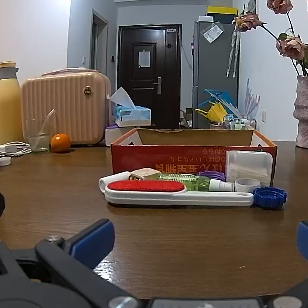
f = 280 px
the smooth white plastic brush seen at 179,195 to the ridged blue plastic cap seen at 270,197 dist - 13.7 cm
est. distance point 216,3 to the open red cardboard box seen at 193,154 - 385.6 cm
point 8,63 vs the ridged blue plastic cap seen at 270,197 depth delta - 51.3 cm
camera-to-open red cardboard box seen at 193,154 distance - 52.9 cm
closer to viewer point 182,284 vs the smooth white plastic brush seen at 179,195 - Point 182,284
